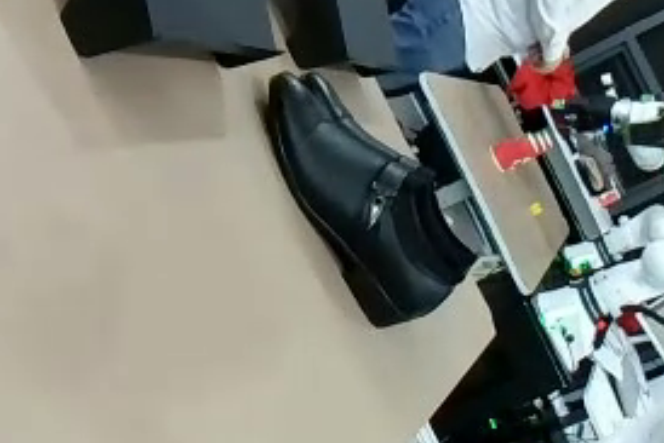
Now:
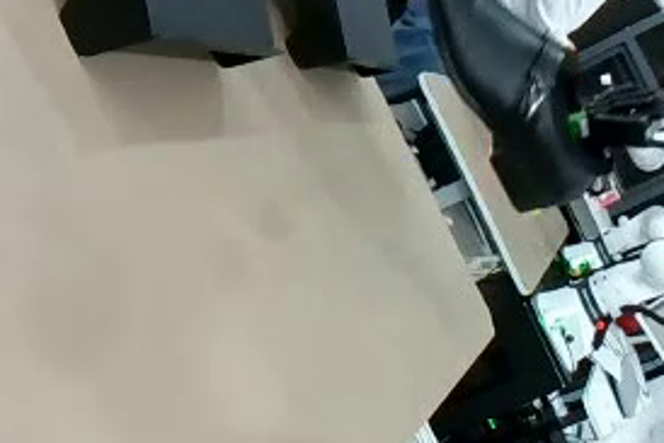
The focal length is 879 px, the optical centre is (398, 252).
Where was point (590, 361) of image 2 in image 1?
[590, 361]
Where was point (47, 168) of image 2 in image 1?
[48, 169]
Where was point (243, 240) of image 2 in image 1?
[244, 241]
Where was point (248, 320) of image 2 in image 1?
[249, 321]
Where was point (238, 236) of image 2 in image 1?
[239, 236]
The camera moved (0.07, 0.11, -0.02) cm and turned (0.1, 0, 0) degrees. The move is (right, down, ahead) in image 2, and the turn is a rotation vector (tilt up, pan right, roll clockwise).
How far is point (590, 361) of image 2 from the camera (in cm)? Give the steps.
In image 1: (590, 361)
Lens distortion: small
Corrected for the turn = (590, 361) rotated by (-0.1, 0, 0) degrees = (590, 363)
Disparity in y = 363 - 361 = 2 px, too small to triangulate
Depth ≈ 231.9 cm
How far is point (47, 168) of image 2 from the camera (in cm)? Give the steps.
In image 1: (48, 169)
Lens distortion: too large to triangulate
Depth ≈ 49.9 cm
